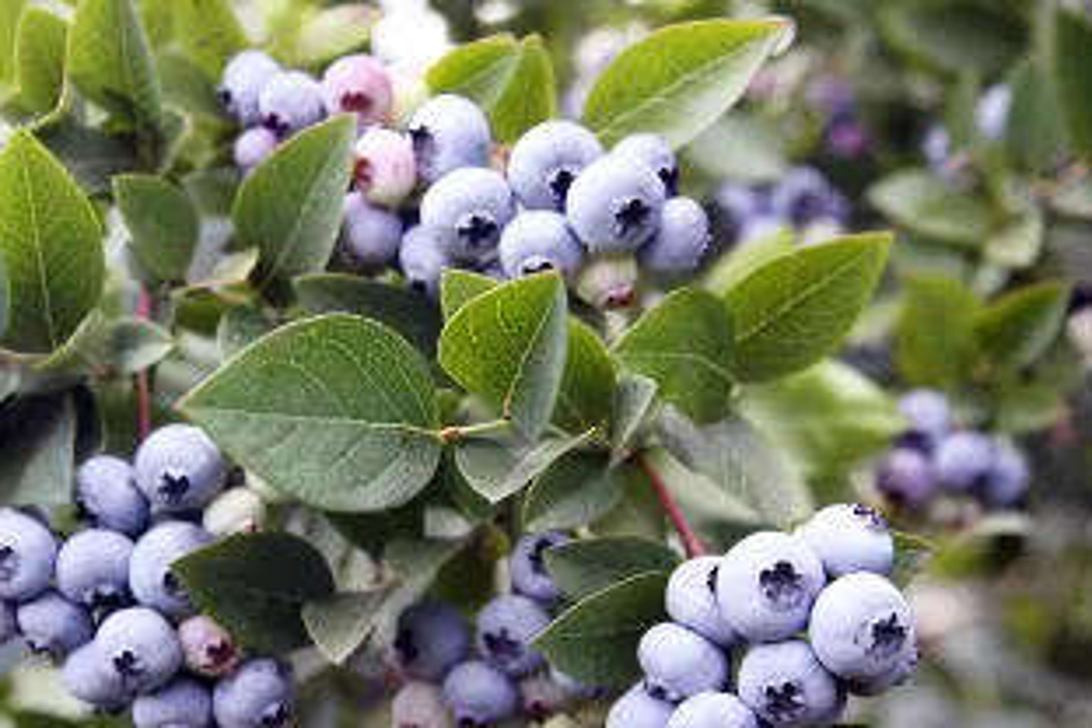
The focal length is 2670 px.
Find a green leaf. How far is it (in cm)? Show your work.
Position in the image: (327, 414)
Edge pixels: (197, 386), (435, 435)
Span in pixels = √((435 − 197)² + (435 − 386)²) = 243 px
Real span ≈ 3.8 cm
Depth = focal length × real span ÷ span in pixels = 2670 × 3.8 ÷ 243 = 41.8 cm
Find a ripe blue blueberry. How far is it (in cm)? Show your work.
Position in the image: (768, 586)
Edge pixels: (740, 635), (799, 544)
Span in pixels = √((799 − 740)² + (635 − 544)²) = 108 px
Real span ≈ 1.6 cm
Depth = focal length × real span ÷ span in pixels = 2670 × 1.6 ÷ 108 = 39.6 cm
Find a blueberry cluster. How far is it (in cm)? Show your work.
Position in the image: (470, 194)
Edge pixels: (225, 106), (701, 253)
Span in pixels = √((701 − 225)² + (253 − 106)²) = 498 px
Real span ≈ 8.1 cm
Depth = focal length × real span ÷ span in pixels = 2670 × 8.1 ÷ 498 = 43.4 cm
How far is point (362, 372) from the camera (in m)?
0.415
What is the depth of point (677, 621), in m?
0.407
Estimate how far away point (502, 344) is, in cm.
40.8
